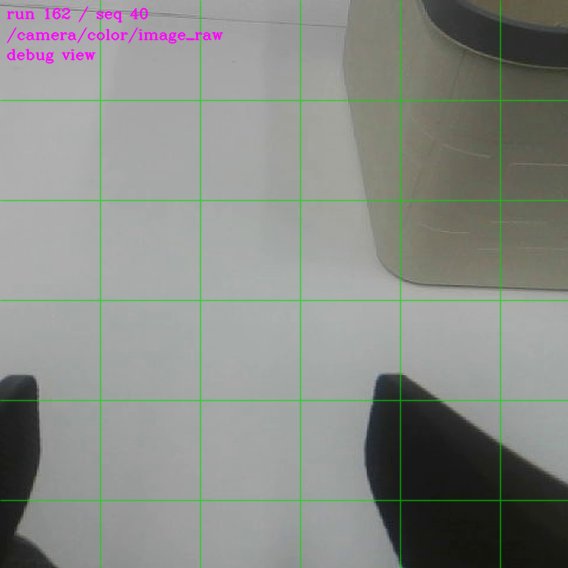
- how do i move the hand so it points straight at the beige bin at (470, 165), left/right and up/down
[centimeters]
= 15.8 to the right; 0.2 up
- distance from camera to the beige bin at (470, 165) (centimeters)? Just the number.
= 34.4
